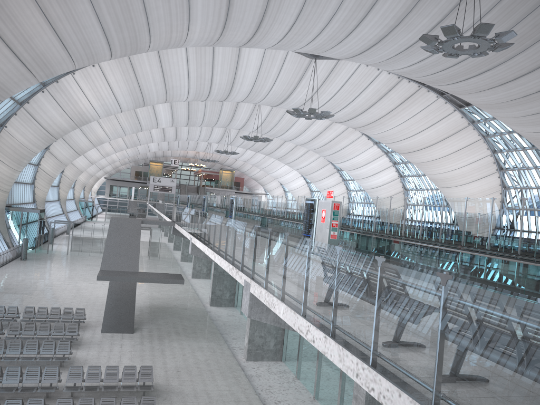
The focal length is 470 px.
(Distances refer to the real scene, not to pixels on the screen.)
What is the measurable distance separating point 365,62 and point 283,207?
12.8 m

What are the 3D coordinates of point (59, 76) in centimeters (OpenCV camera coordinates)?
(-1592, -954, 3533)

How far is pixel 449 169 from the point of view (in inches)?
1981

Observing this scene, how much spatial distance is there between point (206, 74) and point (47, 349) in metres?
28.4

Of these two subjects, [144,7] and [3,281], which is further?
[3,281]

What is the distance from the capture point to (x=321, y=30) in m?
27.0

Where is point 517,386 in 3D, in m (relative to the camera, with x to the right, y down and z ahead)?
(1.49, 1.11, 2.82)

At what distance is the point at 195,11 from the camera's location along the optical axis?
23.6 metres

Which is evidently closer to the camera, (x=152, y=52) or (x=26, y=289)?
(x=26, y=289)

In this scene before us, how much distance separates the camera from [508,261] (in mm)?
9070

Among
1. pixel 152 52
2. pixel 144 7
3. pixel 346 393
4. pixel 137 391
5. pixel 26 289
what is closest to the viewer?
pixel 346 393

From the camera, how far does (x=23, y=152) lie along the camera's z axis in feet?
129

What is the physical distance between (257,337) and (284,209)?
388 inches

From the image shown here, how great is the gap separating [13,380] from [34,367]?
611 millimetres

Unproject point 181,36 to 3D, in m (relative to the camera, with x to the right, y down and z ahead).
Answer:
(-4.95, -9.24, 26.06)

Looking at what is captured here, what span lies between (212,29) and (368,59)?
11.6 m

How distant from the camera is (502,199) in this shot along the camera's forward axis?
11.4m

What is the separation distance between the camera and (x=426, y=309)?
3.75 meters

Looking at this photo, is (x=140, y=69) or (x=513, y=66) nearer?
(x=513, y=66)

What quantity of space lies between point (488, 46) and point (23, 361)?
2238 centimetres

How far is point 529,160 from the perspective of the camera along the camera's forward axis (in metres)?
43.5

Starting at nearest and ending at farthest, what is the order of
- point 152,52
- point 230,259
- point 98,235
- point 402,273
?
point 402,273, point 230,259, point 152,52, point 98,235

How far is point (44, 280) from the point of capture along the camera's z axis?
31.8 meters
